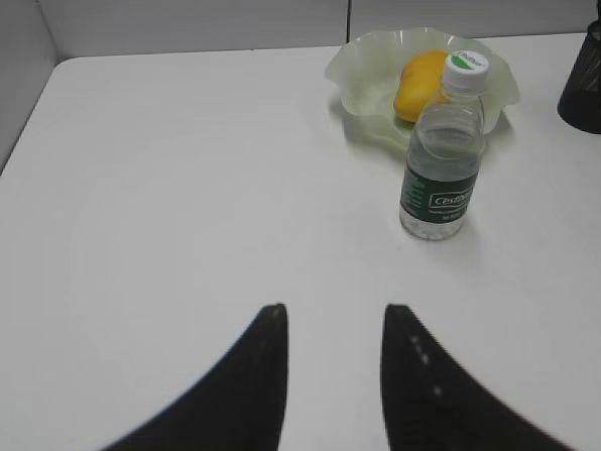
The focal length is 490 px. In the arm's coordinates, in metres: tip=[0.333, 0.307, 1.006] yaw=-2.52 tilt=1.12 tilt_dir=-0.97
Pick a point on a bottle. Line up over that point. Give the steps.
Bottle: at (439, 154)
Where the gripper would land: below the image
Offset right in the image ≈ 0.093 m
Offset up in the image ≈ 0.243 m
Image right, in the arm's axes = (cos(yaw), sin(yaw)) = (cos(-2.52), sin(-2.52)) = (-0.813, -0.582)
Image up, in the arm's axes = (-sin(yaw), cos(yaw)) = (0.582, -0.813)
Move = offset right × image right + offset up × image up = 0.093 × (-0.813, -0.582) + 0.243 × (0.582, -0.813) = (0.066, -0.252) m
Target = tip + move = (0.333, 0.307) + (0.066, -0.252) = (0.399, 0.055) m
Distance to move = √(0.066² + (-0.252)²) = 0.260 m
Lined up before the move (within 0.02 m)? 0.260 ≥ 0.02, so no
